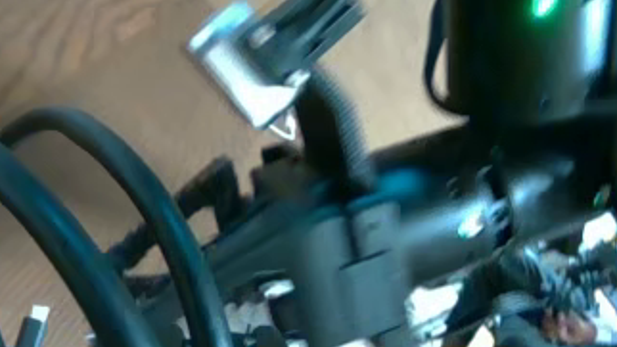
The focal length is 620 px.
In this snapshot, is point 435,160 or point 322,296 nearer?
point 322,296

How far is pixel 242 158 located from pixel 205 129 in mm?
59

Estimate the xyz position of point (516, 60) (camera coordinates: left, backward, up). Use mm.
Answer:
(-66, -210, 37)

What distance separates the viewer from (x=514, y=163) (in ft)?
0.774

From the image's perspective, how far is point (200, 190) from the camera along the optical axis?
26.4 cm

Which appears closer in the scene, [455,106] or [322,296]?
[322,296]

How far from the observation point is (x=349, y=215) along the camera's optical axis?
202 millimetres

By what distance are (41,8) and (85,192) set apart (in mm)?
186

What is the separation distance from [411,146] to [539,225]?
0.053 m

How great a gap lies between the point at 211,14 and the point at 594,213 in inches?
26.54

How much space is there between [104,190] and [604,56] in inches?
14.47

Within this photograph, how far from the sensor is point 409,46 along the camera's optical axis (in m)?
0.832

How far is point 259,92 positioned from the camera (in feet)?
0.688

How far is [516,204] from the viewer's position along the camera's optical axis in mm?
235

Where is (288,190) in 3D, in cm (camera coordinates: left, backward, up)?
(0.8, -21.2, -0.6)

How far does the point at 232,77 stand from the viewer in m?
0.207

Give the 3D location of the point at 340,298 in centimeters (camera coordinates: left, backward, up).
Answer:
(-0.9, -20.0, -3.9)

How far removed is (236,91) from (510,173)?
10.3 cm

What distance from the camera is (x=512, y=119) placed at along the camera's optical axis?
221mm

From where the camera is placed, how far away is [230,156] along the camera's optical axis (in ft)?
2.205
